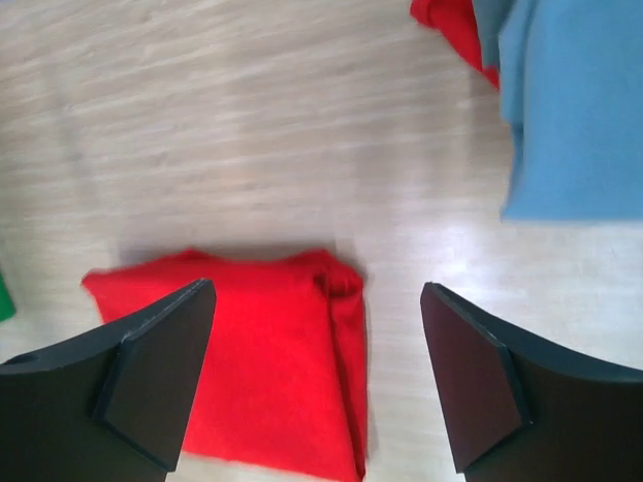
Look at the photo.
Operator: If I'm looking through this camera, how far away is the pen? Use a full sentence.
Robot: I'd need a view that shows the pen, and this one doesn't.
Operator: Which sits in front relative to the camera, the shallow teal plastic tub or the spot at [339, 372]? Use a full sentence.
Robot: I can't answer that: there isn't a shallow teal plastic tub in the photo.
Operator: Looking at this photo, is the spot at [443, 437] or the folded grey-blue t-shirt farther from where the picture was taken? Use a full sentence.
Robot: Checking the spot at [443, 437] against the folded grey-blue t-shirt, the farther from the camera turns out to be the spot at [443, 437].
